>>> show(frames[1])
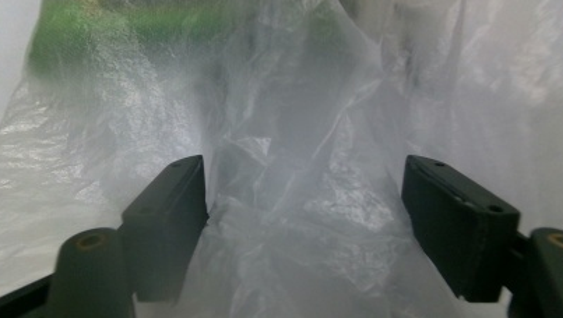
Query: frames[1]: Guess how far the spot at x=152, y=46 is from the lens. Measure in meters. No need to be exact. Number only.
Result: 0.17
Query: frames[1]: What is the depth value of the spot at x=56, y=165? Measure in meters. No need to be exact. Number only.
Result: 0.15
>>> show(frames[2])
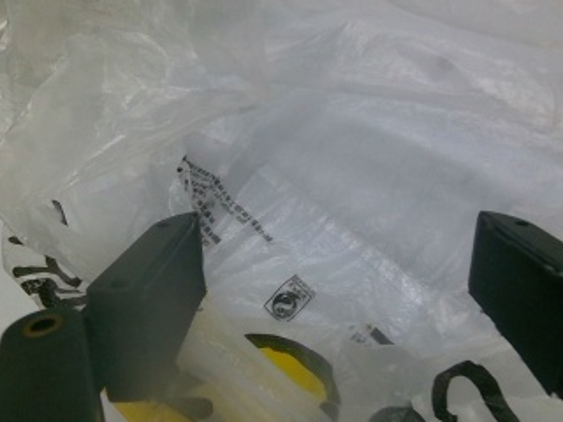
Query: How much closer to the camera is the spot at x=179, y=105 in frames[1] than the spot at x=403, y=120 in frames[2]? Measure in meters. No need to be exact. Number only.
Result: 0.05
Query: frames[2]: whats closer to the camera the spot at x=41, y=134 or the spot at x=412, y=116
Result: spot at x=41, y=134
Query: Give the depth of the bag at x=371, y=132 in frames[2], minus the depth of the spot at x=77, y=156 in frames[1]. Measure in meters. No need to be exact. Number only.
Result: 0.07
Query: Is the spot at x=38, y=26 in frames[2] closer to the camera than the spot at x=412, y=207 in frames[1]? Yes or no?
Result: no
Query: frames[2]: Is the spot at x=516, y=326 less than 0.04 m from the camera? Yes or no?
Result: no
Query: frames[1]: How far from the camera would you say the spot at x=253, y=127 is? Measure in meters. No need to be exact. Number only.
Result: 0.15
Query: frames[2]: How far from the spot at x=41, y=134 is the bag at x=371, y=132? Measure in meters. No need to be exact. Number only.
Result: 0.16
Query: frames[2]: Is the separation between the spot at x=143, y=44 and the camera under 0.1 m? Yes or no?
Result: no
